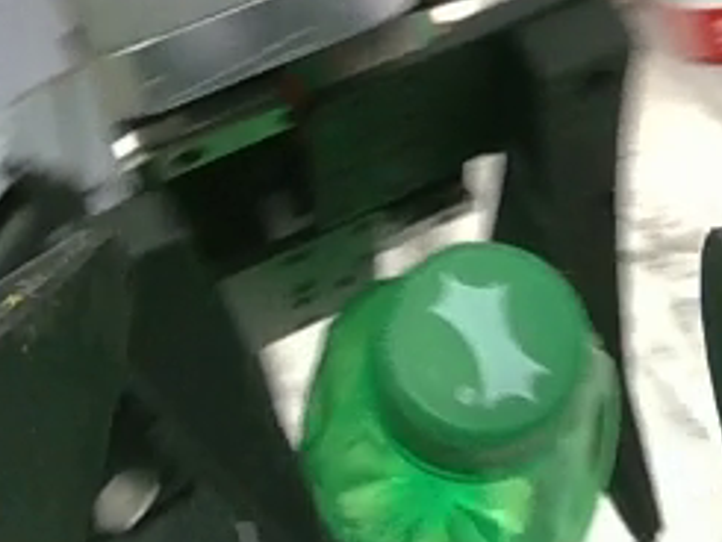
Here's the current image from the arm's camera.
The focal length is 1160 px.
Direction in the image for moving the green cap @ (487, 346) to the green bottle @ (461, 434)? Answer up or down.
down
Should the green cap @ (487, 346) be slid right or left to be centred horizontally, assuming the camera doesn't move?
left
Is the green cap @ (487, 346) slimmer than 1.7 inches?
Yes.
